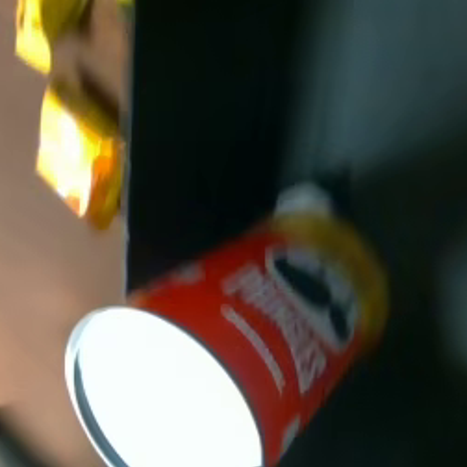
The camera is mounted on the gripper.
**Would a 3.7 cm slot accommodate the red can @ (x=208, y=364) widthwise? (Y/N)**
N

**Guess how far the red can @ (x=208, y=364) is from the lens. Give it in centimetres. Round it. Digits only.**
16

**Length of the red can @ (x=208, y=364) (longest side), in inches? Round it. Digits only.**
5

